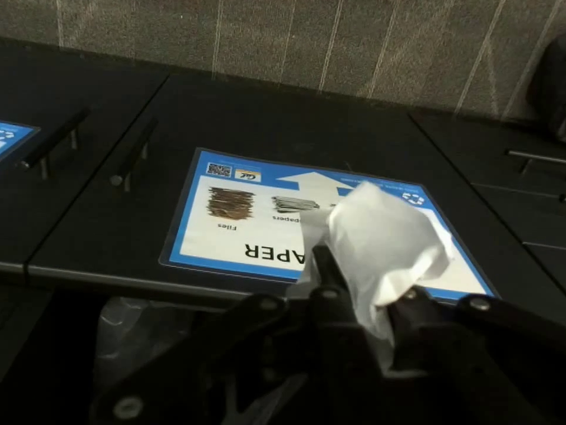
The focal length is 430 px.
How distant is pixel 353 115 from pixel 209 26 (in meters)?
0.339

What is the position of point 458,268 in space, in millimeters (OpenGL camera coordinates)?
(165, -53, -413)

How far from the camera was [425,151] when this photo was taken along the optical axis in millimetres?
693

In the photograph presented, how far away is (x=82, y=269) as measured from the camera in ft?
1.031

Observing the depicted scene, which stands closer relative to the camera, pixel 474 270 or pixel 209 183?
pixel 474 270

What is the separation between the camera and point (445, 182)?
0.589 metres

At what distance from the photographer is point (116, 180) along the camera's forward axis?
14.90 inches

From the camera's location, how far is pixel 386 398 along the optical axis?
0.078 meters

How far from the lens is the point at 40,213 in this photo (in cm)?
35.8

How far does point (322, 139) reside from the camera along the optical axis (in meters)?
0.644

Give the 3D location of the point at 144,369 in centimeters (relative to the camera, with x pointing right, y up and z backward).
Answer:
(-3.0, -3.4, -9.2)

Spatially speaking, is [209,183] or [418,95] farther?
[418,95]

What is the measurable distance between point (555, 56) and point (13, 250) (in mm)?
966

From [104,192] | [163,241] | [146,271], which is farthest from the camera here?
[104,192]

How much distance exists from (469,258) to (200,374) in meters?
0.398

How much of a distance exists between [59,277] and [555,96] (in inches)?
35.42

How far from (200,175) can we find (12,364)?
261mm

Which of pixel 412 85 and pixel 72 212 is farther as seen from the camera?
pixel 412 85

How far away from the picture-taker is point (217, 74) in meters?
0.897

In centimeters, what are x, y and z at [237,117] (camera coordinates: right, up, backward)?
(-7.1, 14.5, -66.1)

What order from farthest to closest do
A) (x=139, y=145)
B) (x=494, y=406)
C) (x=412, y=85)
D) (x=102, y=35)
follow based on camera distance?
(x=412, y=85)
(x=102, y=35)
(x=139, y=145)
(x=494, y=406)

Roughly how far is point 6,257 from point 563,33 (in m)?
1.033

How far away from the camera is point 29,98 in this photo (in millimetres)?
562
